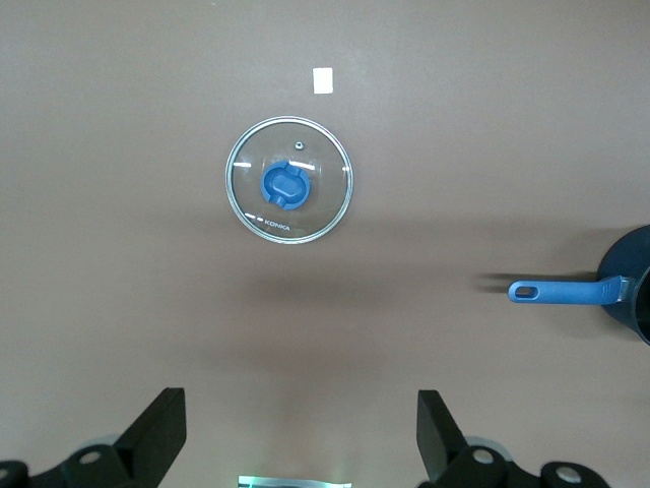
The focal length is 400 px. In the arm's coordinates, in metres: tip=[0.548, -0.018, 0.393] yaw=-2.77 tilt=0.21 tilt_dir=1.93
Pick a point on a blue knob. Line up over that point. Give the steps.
Blue knob: pixel (285, 182)
Where the gripper would land: (320, 209)
Offset right in the picture ≈ -0.043 m
Offset up in the picture ≈ 0.041 m
Picture right, in the arm's axes = (cos(yaw), sin(yaw)) = (cos(-2.77), sin(-2.77)) = (-0.932, -0.363)
Picture up, in the arm's axes = (-sin(yaw), cos(yaw)) = (0.363, -0.932)
Move = offset right × picture right + offset up × picture up = -0.043 × (-0.932, -0.363) + 0.041 × (0.363, -0.932) = (0.055, -0.023) m
Goal = tip + move = (0.548, -0.018) + (0.055, -0.023) = (0.603, -0.041) m
Distance to move = √(0.055² + (-0.023)²) = 0.060 m
Already lined up (within 0.02 m)? 0.060 ≥ 0.02, so no
